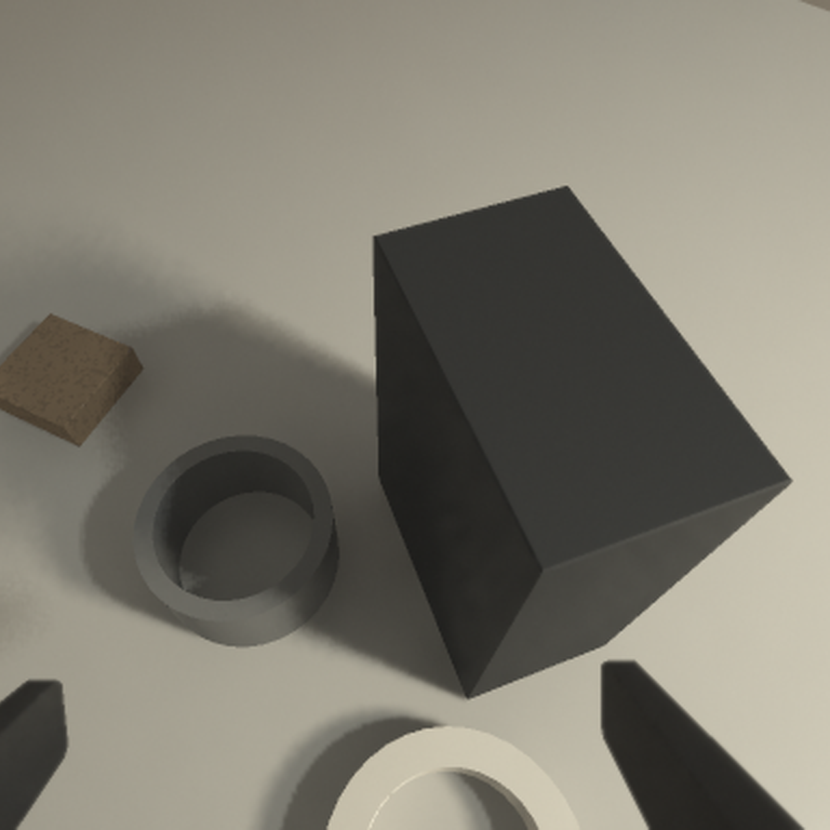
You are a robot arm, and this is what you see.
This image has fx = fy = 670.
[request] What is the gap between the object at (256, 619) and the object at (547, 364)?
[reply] 3 cm.
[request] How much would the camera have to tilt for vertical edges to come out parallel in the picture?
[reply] 58°.
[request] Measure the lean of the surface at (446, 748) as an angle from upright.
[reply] 90°.
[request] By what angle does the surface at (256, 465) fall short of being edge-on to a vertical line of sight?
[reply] 0°.
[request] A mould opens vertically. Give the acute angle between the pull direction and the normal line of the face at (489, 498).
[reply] 89°.
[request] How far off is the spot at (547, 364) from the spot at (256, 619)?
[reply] 18 cm.
